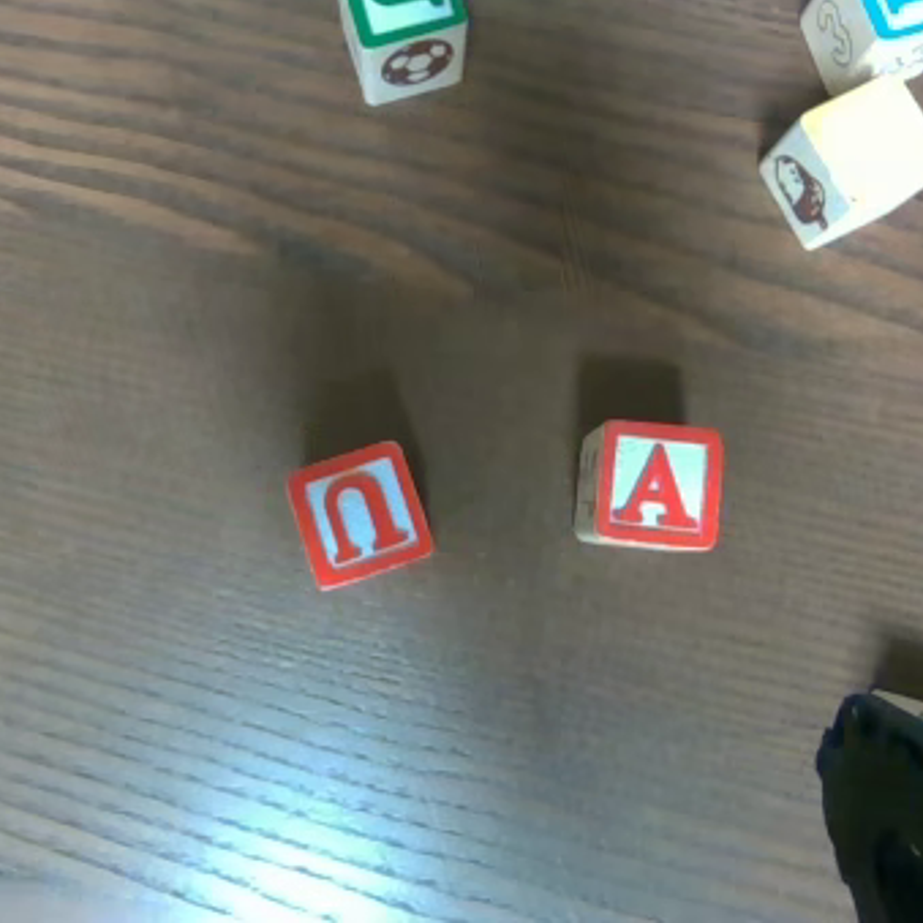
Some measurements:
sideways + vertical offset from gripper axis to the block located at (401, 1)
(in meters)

It's 0.003 meters to the right and 0.072 meters up.

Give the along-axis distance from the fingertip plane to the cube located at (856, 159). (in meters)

0.165 meters or so.

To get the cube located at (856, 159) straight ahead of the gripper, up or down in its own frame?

In the tool frame, pointing straight at the cube located at (856, 159) requires the gripper to move up.

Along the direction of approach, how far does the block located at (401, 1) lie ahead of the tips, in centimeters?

Around 19.3 centimeters forward.

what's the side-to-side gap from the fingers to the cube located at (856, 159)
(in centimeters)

Roughly 12.1 centimeters to the right.

